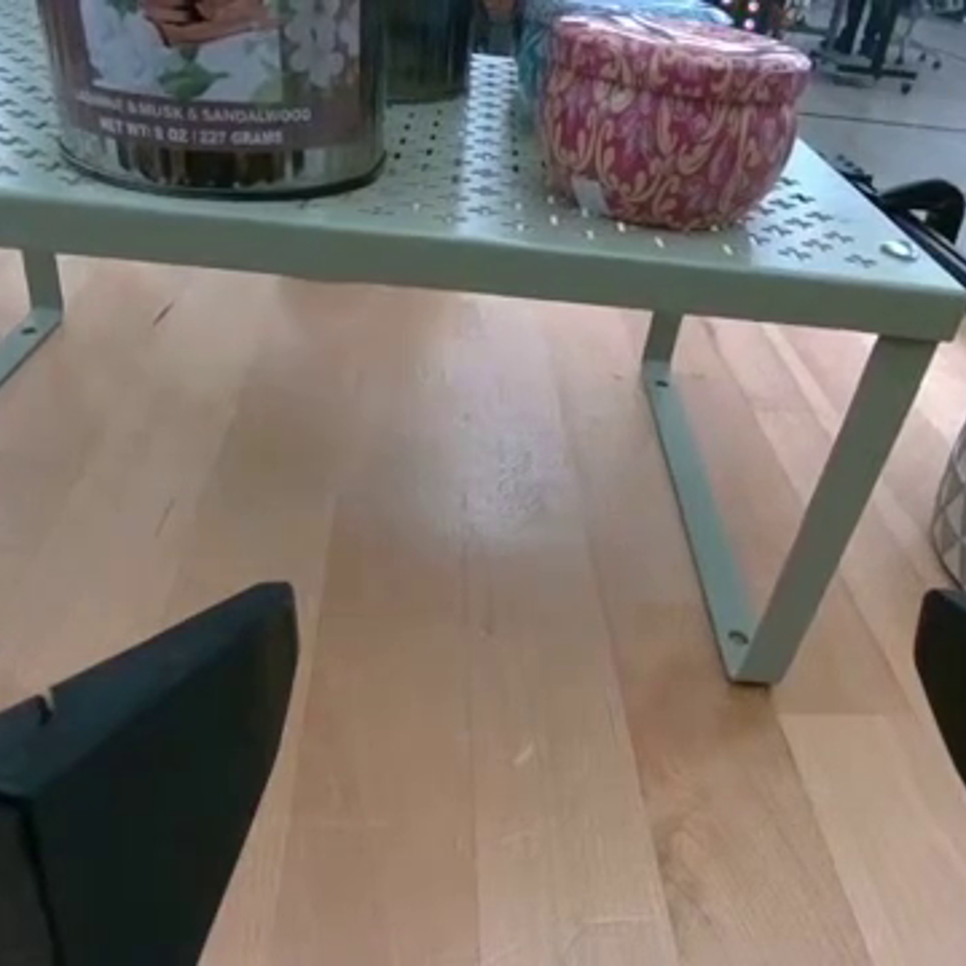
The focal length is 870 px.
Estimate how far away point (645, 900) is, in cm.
21.0
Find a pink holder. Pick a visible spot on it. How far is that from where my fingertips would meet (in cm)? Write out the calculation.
Where the fingertips would meet: pixel (624, 634), depth ≈ 10.9 cm
Pink holder: pixel (666, 116), depth ≈ 18.7 cm
Forward = object depth − fingertip depth = 18.7 − 10.9 = 7.8 cm
Right of the fingertips ≈ 1.7 cm
Down from the fingertips ≈ -9.8 cm
Total distance = √(forward² + right² + down²) = √(7.8² + 1.7² + (-9.8)²) = 12.6 cm
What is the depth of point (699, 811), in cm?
23.3
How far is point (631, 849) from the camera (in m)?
0.221
